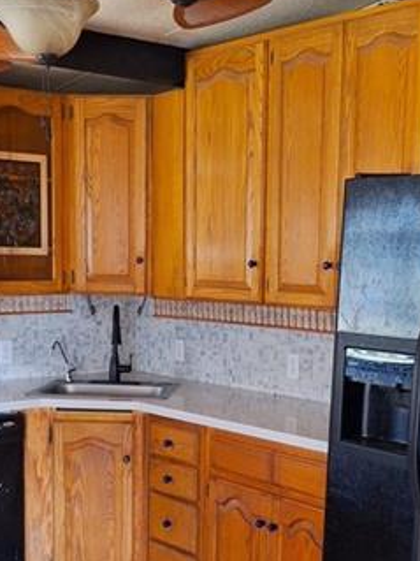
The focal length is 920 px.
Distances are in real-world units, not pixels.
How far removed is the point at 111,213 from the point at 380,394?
1933 mm

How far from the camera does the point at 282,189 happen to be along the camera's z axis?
11.7ft

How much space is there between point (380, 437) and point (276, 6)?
168 centimetres

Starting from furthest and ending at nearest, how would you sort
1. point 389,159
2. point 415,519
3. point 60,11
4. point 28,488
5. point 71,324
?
point 71,324
point 28,488
point 389,159
point 415,519
point 60,11

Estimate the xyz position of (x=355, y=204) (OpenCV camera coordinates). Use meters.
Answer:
(0.42, -0.21, 2.71)

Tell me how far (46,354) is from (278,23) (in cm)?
193

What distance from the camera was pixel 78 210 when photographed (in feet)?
14.2

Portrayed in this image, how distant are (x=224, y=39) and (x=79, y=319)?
1576mm

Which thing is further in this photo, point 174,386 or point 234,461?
point 174,386

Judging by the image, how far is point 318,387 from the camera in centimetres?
384

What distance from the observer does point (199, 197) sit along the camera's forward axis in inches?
155

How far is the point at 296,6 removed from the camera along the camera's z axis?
3558 millimetres

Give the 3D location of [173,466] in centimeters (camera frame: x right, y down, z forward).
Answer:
(-16, 78, 378)

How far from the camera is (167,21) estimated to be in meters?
3.65

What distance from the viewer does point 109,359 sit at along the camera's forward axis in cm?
476

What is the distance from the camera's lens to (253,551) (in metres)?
3.41

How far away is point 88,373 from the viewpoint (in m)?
4.65

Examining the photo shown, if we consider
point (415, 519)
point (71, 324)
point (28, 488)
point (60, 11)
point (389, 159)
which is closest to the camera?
point (60, 11)

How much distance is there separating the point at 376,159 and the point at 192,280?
108 cm

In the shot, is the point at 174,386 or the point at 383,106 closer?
the point at 383,106

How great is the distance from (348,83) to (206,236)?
3.02ft

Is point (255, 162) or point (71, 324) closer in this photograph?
point (255, 162)

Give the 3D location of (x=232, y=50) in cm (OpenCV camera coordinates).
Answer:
(9, -90, 380)
